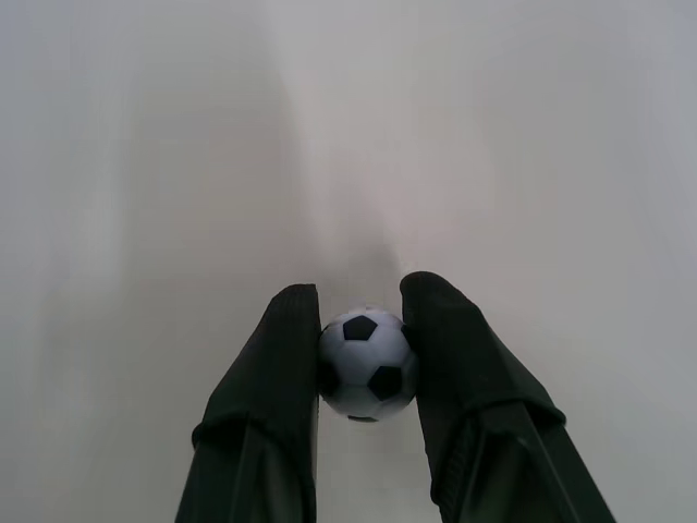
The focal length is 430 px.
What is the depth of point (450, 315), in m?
0.075
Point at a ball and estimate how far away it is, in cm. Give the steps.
Position in the image: (365, 377)
Opposite edges: (368, 308), (368, 421)
Apparent size = 421 − 308 = 113 px
Actual size ≈ 2.1 cm
Distance = focal length × actual size / apparent size = 430 × 2.1 / 113 = 8.0 cm
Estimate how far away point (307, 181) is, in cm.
13.5
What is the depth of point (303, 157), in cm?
13.8
